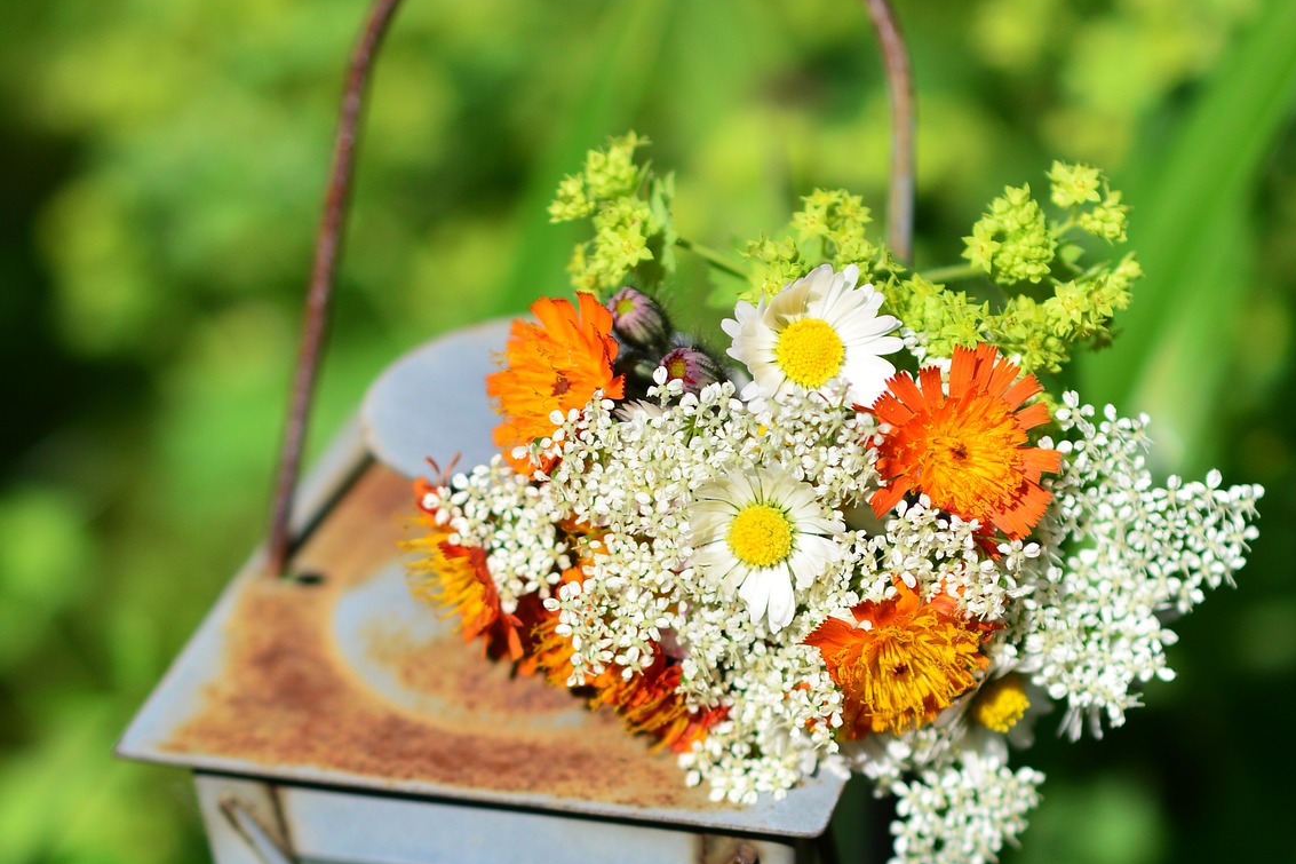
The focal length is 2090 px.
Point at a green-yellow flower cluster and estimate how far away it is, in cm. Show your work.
Pixel: (831, 226)
Edge pixels: (549, 213), (1129, 283)
Size in the image = √((1129 - 549)² + (283 - 213)²) = 584 px
True size ≈ 7.9 cm
Distance from the camera = focal length · true size / size in the image = 2090 · 7.9 / 584 = 28.3 cm
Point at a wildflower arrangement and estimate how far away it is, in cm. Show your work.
Pixel: (829, 506)
Edge pixels: (419, 482), (1227, 576)
Size in the image = √((1227 - 419)² + (576 - 482)²) = 813 px
True size ≈ 10.8 cm
Distance from the camera = focal length · true size / size in the image = 2090 · 10.8 / 813 = 27.8 cm
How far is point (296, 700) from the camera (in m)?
0.314
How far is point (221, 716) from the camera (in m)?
0.311
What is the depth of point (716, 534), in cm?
27.1
